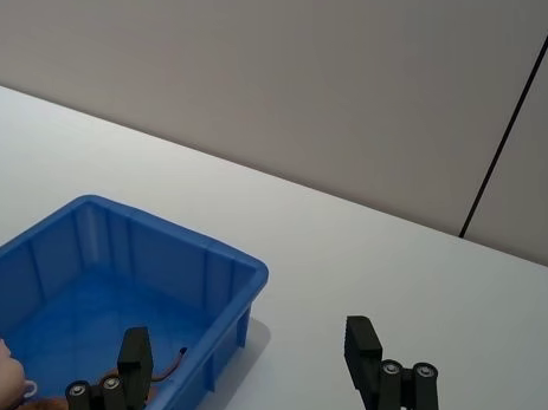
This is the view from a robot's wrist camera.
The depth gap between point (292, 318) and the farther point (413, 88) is 85 mm.
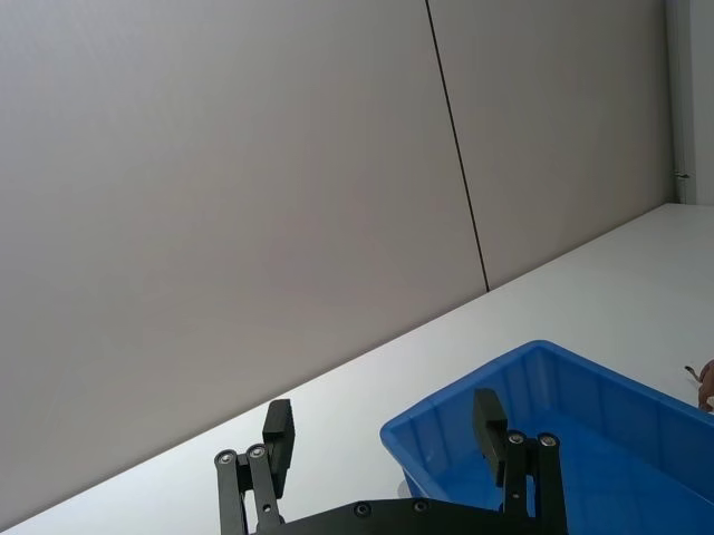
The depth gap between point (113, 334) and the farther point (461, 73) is 109 mm.
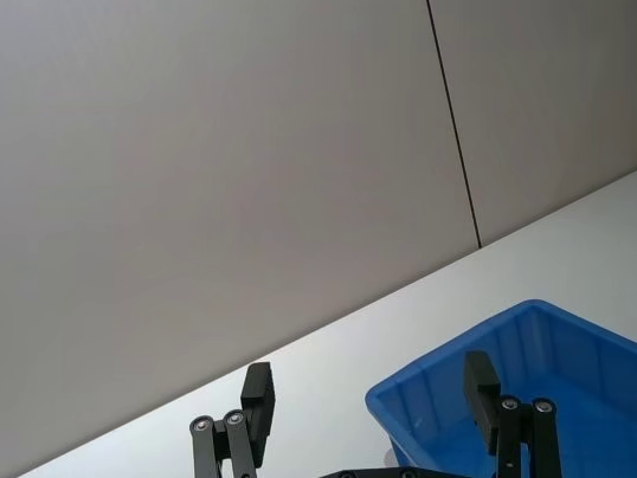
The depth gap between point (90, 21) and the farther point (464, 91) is 159 mm.
